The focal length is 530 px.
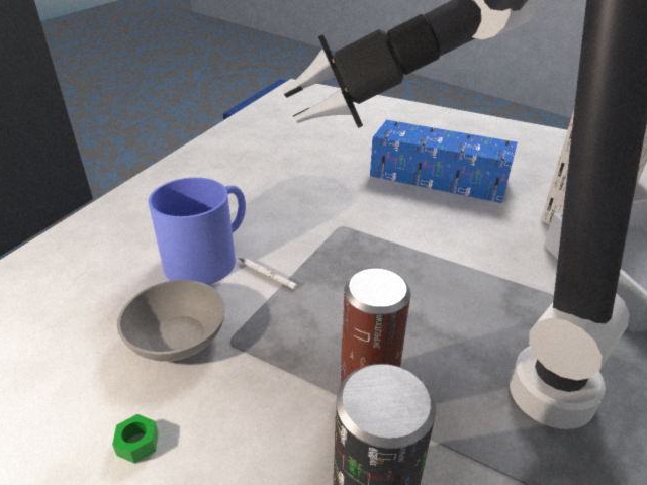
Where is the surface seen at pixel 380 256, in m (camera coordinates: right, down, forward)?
(0.073, 0.017, 0.666)

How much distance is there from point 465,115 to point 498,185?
0.322m

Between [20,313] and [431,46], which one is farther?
[20,313]

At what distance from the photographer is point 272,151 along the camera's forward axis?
0.902 meters

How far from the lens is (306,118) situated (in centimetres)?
56.5

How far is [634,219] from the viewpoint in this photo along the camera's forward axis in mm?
699

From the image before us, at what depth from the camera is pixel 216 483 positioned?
427 millimetres

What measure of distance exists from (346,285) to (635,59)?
9.71 inches

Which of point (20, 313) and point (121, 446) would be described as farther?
point (20, 313)

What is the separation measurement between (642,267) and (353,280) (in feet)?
1.422

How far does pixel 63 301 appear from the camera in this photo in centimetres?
59.7

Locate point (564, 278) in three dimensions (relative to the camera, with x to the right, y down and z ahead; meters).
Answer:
(0.187, 0.028, 0.407)

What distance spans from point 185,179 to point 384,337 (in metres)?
0.337

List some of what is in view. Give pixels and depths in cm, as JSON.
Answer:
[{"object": "box", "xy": [443, 160], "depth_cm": 77.0}, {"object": "nut", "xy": [130, 430], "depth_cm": 45.6}, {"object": "pen", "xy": [269, 273], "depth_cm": 62.7}]

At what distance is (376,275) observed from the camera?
0.428m

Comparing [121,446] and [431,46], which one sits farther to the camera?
[431,46]

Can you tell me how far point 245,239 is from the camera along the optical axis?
2.279 ft

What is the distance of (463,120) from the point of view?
1.013 m
